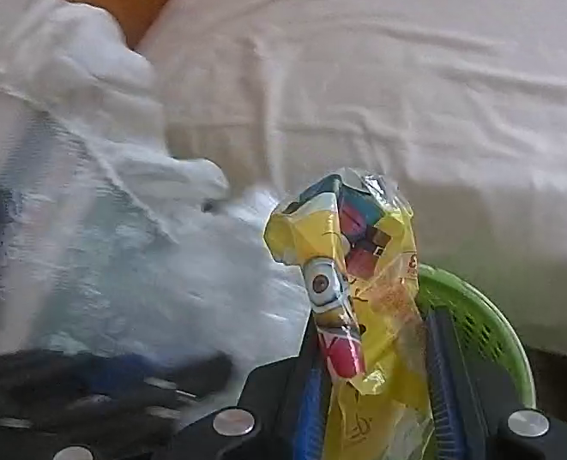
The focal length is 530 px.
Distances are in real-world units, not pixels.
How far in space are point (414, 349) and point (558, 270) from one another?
1.358 feet

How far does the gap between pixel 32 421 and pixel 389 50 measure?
0.603 meters

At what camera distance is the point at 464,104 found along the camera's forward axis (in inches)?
22.17

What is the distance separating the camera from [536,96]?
0.532m

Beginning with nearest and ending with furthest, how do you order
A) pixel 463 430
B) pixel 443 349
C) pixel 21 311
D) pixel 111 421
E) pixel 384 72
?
pixel 463 430 < pixel 443 349 < pixel 111 421 < pixel 21 311 < pixel 384 72

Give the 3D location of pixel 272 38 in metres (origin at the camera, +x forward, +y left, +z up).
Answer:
(0.719, 0.022, 0.271)

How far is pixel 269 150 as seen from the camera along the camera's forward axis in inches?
25.10

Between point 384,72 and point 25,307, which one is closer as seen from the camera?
point 25,307

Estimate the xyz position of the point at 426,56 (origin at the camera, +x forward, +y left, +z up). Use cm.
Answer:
(61.1, -17.3, 21.4)

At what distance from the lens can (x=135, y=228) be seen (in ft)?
1.311

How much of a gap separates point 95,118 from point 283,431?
320 millimetres

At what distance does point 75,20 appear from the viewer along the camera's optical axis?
342 mm

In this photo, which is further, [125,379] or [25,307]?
[25,307]

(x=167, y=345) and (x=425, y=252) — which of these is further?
(x=425, y=252)

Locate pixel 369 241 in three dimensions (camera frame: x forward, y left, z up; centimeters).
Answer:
(11.6, -1.9, -0.3)

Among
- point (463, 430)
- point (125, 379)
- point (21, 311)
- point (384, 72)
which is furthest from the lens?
point (384, 72)

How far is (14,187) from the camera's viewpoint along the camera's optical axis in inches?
12.67

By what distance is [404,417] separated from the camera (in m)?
0.117

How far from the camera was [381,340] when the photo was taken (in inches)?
4.39

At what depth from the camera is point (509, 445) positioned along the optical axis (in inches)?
2.82

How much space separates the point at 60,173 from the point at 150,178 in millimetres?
75

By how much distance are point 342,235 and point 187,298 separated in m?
0.359

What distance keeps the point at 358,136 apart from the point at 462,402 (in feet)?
1.750
